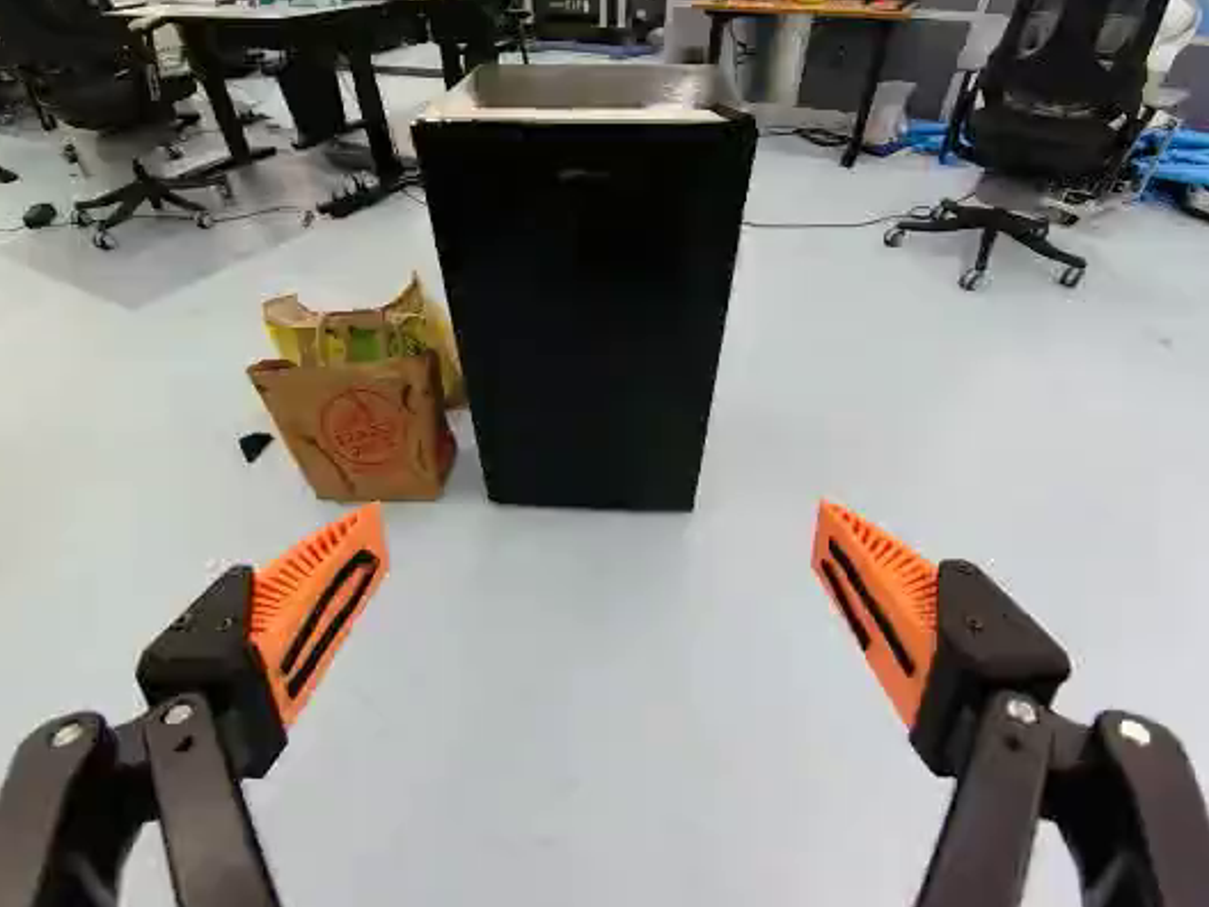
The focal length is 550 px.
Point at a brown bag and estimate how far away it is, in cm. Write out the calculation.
Position in the image: (367, 434)
Edges: (280, 432), (447, 425)
Size in the image = √((447 − 280)² + (432 − 425)²) = 167 px
True size ≈ 33.6 cm
Depth = focal length × true size / size in the image = 550 × 33.6 / 167 = 110.7 cm
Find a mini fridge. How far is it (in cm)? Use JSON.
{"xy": [585, 186], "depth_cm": 74.4}
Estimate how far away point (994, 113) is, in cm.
180.5
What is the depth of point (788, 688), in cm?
90.4
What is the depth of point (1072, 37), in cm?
151.7
